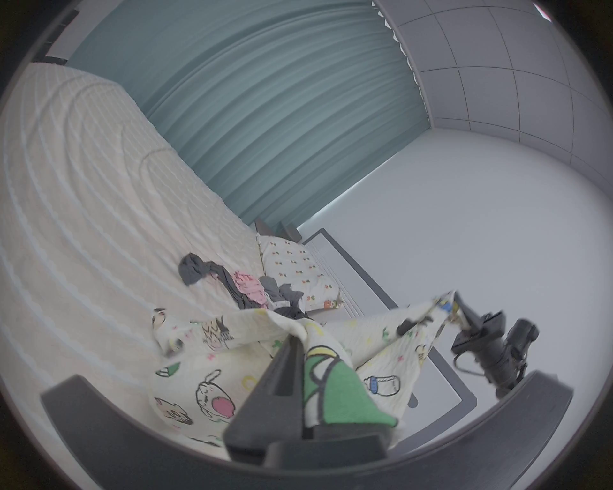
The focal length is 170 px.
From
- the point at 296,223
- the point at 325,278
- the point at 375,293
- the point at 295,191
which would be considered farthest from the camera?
the point at 296,223

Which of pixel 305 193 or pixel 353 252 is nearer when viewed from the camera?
pixel 353 252

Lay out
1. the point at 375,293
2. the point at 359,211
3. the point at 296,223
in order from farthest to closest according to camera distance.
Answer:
the point at 296,223, the point at 359,211, the point at 375,293

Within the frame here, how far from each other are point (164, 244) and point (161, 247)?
0.060 feet

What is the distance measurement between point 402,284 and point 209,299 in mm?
858

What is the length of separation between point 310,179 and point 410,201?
91.5 centimetres

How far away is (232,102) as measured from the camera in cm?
97.0

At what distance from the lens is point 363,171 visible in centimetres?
165.2

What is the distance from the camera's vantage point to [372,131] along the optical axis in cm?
144.7

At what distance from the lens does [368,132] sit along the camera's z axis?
1443mm

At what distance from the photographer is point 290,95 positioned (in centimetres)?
107.3

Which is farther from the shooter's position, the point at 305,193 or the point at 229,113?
the point at 305,193

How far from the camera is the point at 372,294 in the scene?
81.6 centimetres

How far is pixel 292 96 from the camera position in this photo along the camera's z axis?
42.56 inches

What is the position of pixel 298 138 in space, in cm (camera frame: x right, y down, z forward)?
(-6.1, -92.3, 129.0)

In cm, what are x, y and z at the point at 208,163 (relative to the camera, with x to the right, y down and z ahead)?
(-79.0, -66.7, 115.4)

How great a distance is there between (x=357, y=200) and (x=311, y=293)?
103.1 cm

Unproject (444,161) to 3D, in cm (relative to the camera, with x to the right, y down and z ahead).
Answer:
(126.7, -75.4, 112.3)

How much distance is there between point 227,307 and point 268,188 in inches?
47.42

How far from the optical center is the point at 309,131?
4.217ft

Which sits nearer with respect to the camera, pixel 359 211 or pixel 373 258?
pixel 373 258

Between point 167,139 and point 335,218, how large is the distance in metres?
1.59

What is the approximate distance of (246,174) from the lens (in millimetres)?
1314
